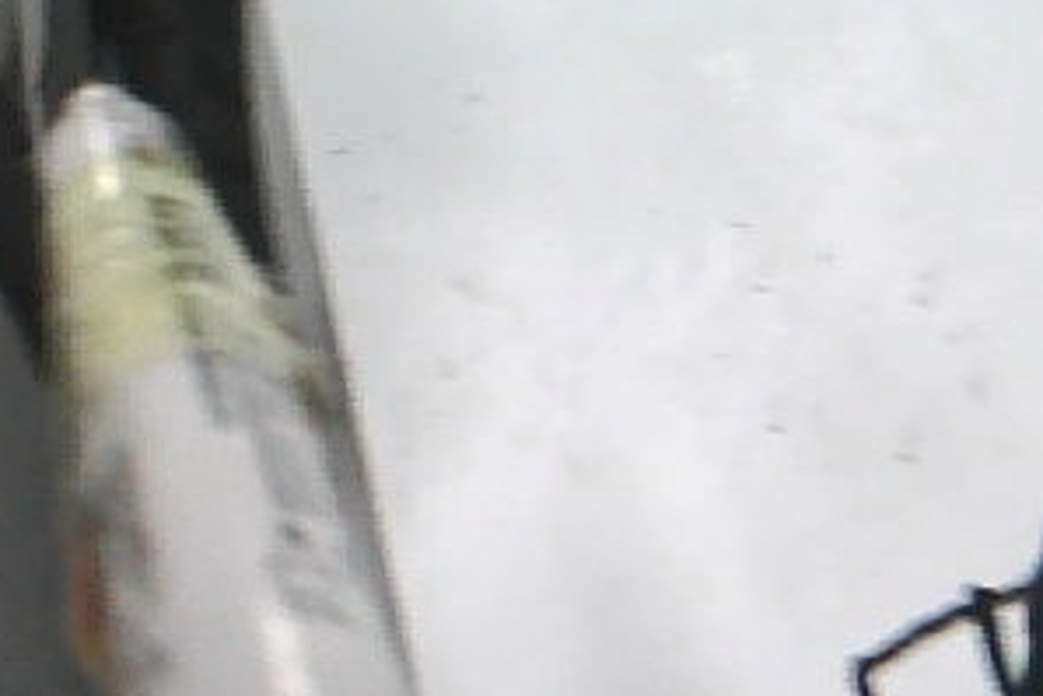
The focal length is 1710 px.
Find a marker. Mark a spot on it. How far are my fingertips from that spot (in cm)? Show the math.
Where the fingertips would meet: at (475, 641), depth ≈ 11.7 cm
Marker: at (229, 617), depth ≈ 13.1 cm
Forward = object depth - fingertip depth = 13.1 - 11.7 = 1.4 cm
Right of the fingertips ≈ -1.9 cm
Down from the fingertips ≈ 0.2 cm
Straight-line distance = sqrt(forward^2 + right^2 + down^2) = sqrt(1.4^2 + (-1.9)^2 + 0.2^2) = 2.4 cm
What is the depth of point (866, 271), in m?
0.300
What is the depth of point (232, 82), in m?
0.176
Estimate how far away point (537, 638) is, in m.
0.302
